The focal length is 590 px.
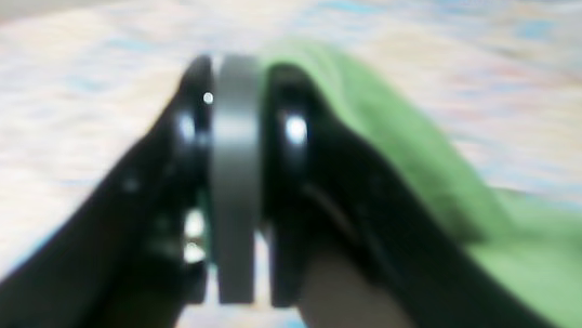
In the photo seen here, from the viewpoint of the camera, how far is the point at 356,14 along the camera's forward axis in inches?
22.64

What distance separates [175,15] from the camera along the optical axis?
624mm

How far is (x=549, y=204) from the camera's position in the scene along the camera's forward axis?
41.7 cm

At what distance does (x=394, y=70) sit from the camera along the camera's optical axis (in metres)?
0.519

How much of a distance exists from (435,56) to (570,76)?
106 mm

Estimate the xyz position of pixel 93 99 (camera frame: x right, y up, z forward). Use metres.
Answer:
(-0.192, 0.063, 0.561)

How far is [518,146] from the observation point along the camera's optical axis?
1.473 ft

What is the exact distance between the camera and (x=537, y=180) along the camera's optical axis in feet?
1.410

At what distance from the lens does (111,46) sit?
60.9 cm

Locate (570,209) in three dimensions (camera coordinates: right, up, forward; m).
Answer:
(0.186, -0.029, 0.413)

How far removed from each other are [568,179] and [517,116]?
0.064 m

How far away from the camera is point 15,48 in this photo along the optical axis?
63.5 cm

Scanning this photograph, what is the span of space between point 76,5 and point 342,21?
32.6 centimetres

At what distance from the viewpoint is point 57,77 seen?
592 millimetres

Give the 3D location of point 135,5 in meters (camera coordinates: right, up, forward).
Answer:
(-0.176, 0.179, 0.650)
